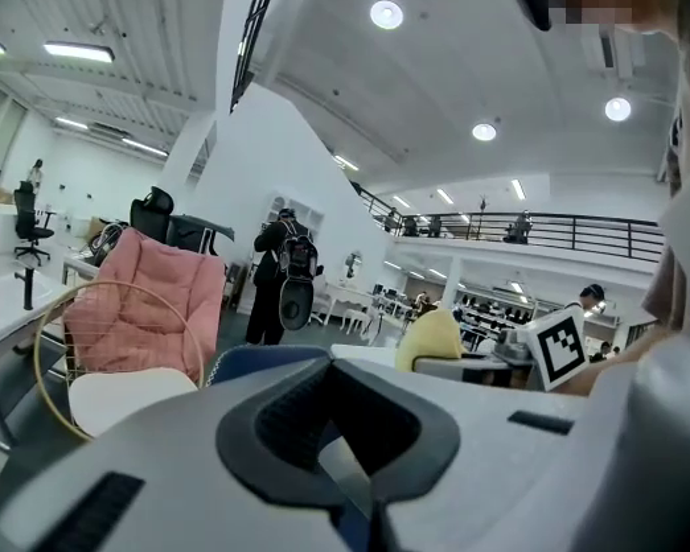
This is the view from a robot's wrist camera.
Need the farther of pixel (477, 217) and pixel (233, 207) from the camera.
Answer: pixel (477, 217)
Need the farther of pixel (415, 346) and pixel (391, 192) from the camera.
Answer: pixel (391, 192)
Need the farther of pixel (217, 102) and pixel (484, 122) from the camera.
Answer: pixel (484, 122)
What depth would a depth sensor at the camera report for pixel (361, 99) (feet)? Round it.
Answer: ~15 feet
